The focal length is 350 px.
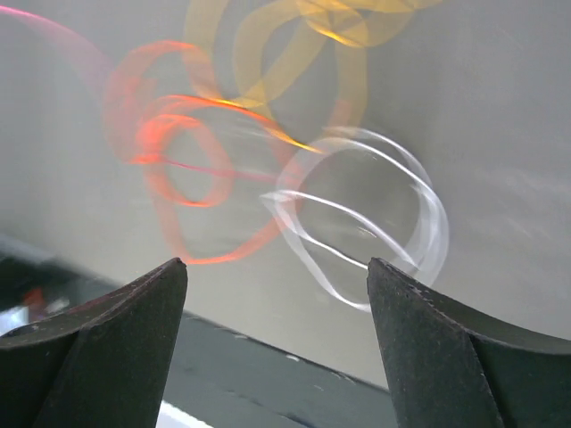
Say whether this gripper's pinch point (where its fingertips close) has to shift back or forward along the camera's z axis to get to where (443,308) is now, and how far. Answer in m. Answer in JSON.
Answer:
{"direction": "back", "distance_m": 0.057}

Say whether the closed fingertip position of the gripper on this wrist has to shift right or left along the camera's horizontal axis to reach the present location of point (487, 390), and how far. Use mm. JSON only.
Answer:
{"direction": "right", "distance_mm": 41}

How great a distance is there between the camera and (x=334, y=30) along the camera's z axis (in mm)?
245

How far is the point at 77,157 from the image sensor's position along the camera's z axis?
0.380 meters

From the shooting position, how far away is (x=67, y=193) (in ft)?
1.305

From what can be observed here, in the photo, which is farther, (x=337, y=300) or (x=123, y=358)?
(x=337, y=300)

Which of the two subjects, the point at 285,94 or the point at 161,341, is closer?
the point at 161,341

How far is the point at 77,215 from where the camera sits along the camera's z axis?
39.8 centimetres

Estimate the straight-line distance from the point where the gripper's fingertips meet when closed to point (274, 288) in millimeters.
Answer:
162

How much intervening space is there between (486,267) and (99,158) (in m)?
0.369

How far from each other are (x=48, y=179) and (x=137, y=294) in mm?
395

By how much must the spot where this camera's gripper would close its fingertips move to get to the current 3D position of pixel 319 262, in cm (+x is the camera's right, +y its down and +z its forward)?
(3.1, 1.7, 13.4)

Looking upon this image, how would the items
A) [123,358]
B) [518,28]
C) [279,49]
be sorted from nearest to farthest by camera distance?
[123,358], [518,28], [279,49]

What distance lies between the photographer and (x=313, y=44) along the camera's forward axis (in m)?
0.253

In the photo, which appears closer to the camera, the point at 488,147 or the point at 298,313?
the point at 488,147

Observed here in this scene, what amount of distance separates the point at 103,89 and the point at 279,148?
0.667 feet

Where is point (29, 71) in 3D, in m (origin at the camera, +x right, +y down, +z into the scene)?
(-0.286, -0.162, 0.386)

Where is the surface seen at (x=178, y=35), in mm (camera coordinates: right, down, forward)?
(-92, -157, 299)

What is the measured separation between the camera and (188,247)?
1.106 ft

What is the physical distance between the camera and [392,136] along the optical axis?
0.797ft

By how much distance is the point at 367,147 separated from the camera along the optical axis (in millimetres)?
251

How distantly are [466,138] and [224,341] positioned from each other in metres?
0.271

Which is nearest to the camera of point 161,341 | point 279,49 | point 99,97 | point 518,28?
point 161,341

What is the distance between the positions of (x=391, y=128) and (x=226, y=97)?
0.137m

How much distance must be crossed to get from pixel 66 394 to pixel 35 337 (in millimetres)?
13

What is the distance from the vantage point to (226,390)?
0.346 m

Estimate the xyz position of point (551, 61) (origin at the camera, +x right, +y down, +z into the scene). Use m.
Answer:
(0.153, -0.090, 0.199)
